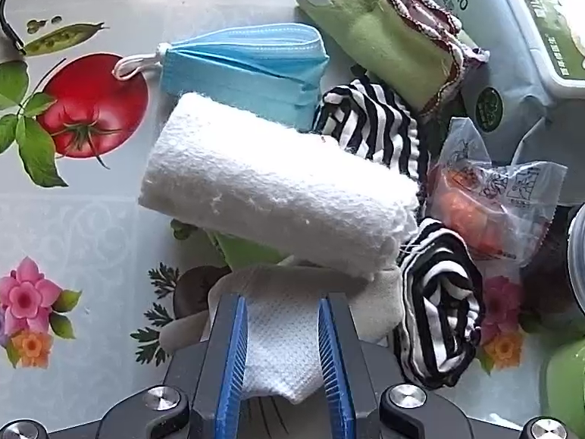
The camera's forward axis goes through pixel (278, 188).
Find the blue face mask in the camera frame (x right, y down, z forward) and report its coordinates in centimeters. (-0.6, -6.0, 23.0)
